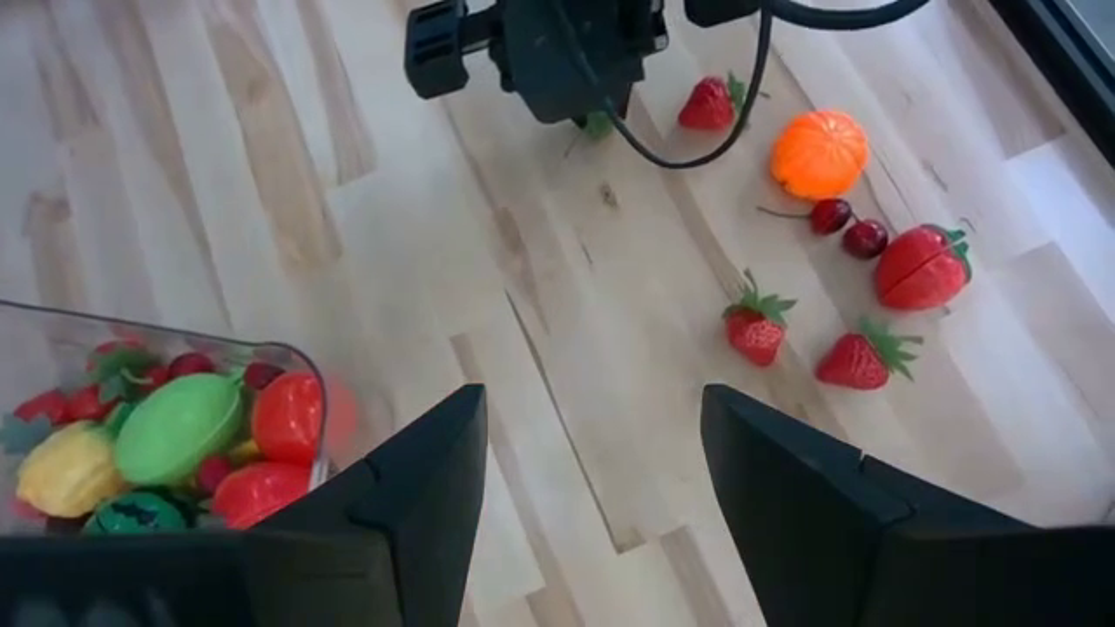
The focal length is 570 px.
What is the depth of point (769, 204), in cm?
35.2
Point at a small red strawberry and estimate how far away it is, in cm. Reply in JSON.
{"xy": [715, 103], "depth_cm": 34.0}
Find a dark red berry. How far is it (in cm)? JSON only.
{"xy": [830, 215], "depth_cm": 33.2}
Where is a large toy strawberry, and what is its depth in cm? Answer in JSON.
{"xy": [924, 270], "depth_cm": 29.9}
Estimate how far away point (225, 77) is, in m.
0.415
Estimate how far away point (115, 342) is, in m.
0.355
